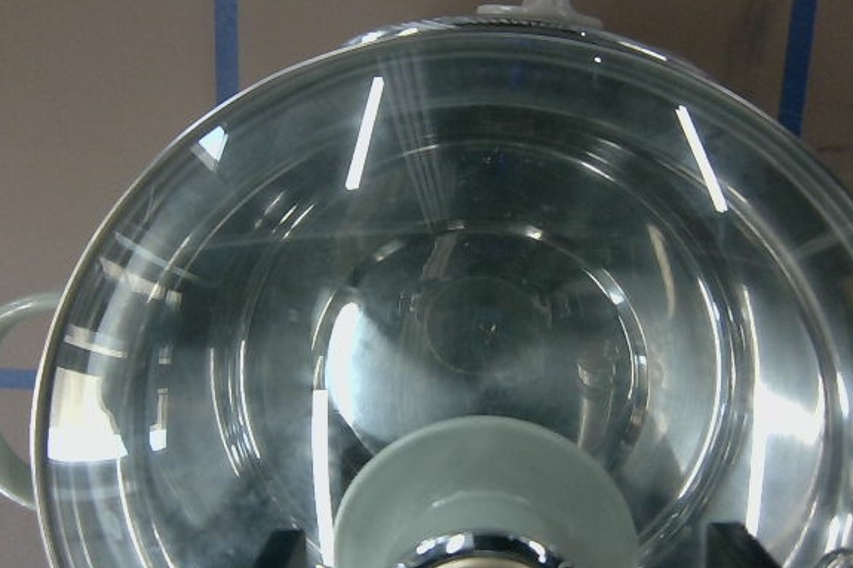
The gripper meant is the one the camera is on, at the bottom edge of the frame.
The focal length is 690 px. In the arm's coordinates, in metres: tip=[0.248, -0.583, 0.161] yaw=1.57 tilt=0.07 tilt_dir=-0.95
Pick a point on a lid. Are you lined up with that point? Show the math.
Lid: pixel (665, 343)
Spot straight below the gripper: (502, 543)
Offset right in the picture ≈ 0.056 m
Offset up in the picture ≈ 0.030 m
Picture right, in the arm's axes = (cos(yaw), sin(yaw)) = (cos(1.57), sin(1.57)) = (0.001, 1.000)
Picture up, in the arm's axes = (-sin(yaw), cos(yaw)) = (-1.000, 0.001)
Move = offset right * picture right + offset up * picture up = 0.056 * (0.001, 1.000) + 0.030 * (-1.000, 0.001) = (-0.030, 0.056) m
Goal = tip + move = (0.248, -0.583) + (-0.030, 0.056) = (0.218, -0.527) m
Length of the move = sqrt((-0.030)^2 + 0.056^2) = 0.064 m
Lined up (within 0.02 m)? 0.064 >= 0.02, so no
